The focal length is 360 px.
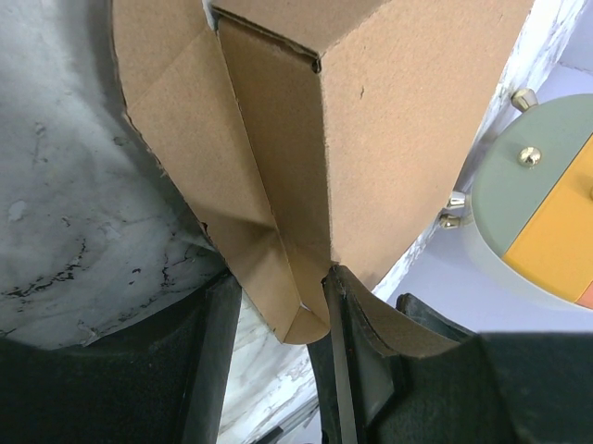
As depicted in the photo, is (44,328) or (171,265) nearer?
(44,328)

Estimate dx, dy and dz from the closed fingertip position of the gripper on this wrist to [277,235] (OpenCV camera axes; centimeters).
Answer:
(-0.2, -1.5, 0.1)

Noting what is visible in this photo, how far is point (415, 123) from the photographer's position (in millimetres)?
120

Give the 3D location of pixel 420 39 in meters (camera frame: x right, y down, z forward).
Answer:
(0.030, -0.046, 0.089)

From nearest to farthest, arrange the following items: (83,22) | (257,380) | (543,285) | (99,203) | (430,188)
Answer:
(83,22), (99,203), (430,188), (257,380), (543,285)

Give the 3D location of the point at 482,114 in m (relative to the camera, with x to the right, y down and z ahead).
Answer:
(0.093, -0.058, 0.184)

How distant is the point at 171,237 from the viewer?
109 millimetres

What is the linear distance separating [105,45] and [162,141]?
0.072ft

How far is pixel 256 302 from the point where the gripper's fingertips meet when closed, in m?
0.030

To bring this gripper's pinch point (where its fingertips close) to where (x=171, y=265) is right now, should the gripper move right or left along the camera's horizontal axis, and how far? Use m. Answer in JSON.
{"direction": "left", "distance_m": 0.034}

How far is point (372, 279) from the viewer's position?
21.3 centimetres

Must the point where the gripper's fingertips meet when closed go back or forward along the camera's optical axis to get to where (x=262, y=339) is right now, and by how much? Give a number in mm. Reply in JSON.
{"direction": "forward", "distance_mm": 80}

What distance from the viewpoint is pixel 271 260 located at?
0.522 ft

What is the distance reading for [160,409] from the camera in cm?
6.2

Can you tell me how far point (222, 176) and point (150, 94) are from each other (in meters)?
0.034

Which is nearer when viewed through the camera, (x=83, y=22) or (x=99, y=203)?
(x=83, y=22)

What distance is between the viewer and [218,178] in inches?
4.00

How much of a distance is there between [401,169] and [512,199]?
0.335m

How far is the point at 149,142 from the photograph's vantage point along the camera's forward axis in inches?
3.13

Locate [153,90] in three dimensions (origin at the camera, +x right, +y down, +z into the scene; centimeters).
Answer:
(-2.9, -2.7, 7.2)

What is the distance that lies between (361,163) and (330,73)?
0.039 m

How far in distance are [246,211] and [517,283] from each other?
0.418 metres

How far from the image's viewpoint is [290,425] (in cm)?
56.5

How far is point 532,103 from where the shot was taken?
0.434 meters

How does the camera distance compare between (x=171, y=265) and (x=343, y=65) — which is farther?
(x=171, y=265)

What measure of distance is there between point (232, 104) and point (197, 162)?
1.7 centimetres

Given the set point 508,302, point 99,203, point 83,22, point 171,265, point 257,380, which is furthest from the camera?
point 508,302
